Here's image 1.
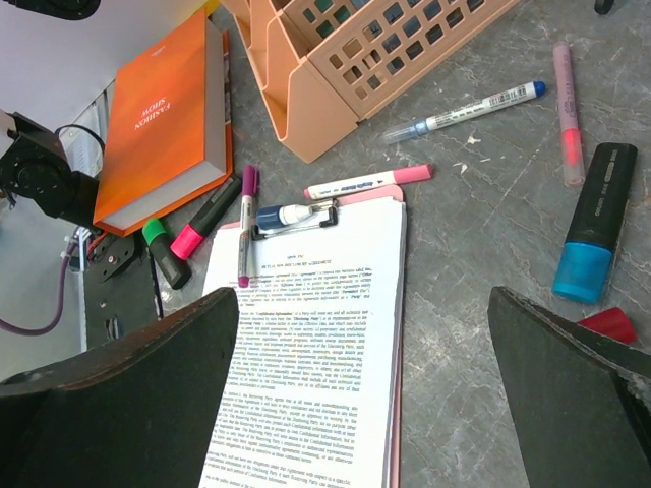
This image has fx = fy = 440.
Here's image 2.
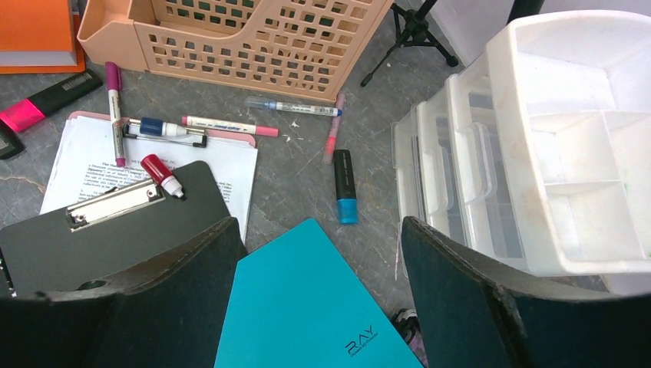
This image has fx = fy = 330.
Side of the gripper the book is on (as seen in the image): left
